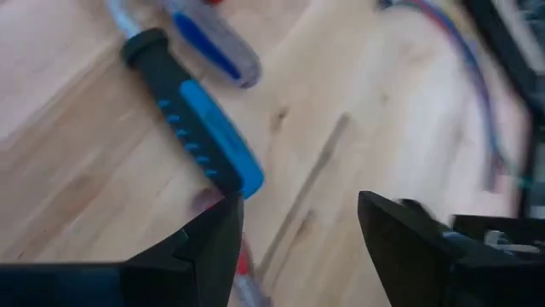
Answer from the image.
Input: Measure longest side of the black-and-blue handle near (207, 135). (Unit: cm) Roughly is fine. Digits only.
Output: 12
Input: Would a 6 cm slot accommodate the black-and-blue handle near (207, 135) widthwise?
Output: yes
